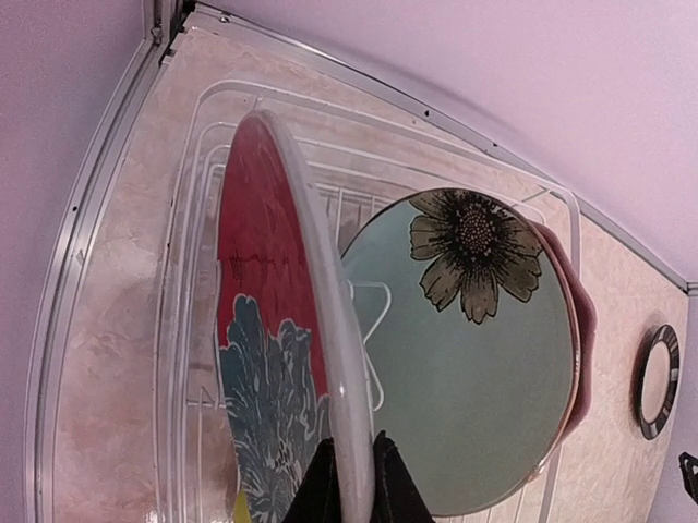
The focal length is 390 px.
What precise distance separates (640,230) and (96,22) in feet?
2.564

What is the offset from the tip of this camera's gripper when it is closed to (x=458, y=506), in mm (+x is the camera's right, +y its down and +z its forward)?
(57, 81, 80)

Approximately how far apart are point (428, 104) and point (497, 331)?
0.283 metres

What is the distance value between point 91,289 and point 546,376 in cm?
29.8

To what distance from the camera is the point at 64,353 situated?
0.228 metres

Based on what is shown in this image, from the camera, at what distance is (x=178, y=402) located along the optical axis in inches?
10.21

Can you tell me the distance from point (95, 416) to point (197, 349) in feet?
0.332

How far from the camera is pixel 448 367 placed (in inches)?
8.44

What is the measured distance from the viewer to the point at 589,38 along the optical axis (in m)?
0.236

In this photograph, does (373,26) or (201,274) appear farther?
(373,26)

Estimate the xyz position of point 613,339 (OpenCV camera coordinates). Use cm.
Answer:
(41.2, 12.1, 49.8)

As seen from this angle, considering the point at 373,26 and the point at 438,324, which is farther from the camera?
the point at 373,26

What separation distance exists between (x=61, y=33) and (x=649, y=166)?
585mm

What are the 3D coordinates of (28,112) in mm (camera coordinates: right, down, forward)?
(-182, -85, 153)

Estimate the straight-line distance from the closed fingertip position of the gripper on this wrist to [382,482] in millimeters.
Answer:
25

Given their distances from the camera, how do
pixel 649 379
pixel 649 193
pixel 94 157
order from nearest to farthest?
1. pixel 94 157
2. pixel 649 193
3. pixel 649 379

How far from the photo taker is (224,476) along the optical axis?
0.871 feet

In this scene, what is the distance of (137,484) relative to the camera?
23.6 cm

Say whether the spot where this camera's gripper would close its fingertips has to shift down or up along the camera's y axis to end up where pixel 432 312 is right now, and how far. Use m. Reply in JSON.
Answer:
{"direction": "up", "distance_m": 0.020}

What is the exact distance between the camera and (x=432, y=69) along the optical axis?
1.125ft

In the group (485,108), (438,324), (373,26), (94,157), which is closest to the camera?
(438,324)

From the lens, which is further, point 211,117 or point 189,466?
point 211,117

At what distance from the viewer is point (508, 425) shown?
0.170m

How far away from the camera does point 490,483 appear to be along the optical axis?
0.165 m

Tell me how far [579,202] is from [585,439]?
0.351m

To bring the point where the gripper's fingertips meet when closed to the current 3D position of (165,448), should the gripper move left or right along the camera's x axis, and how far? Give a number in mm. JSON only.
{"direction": "left", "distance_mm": 144}

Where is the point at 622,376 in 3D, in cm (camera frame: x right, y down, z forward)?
(45.0, 18.9, 50.8)
